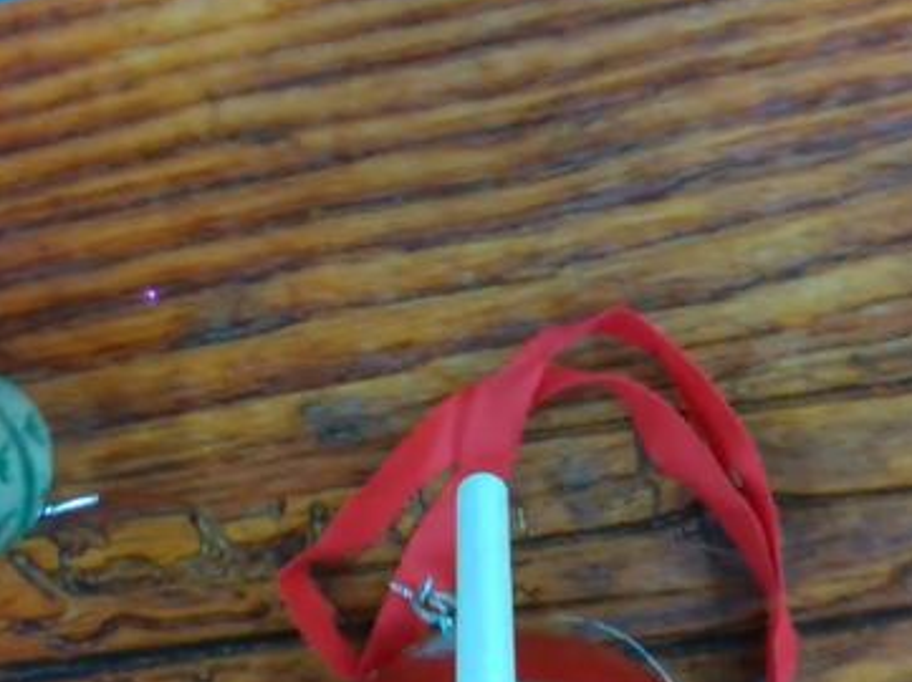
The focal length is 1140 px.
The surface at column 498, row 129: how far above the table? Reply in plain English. It's 0cm up.
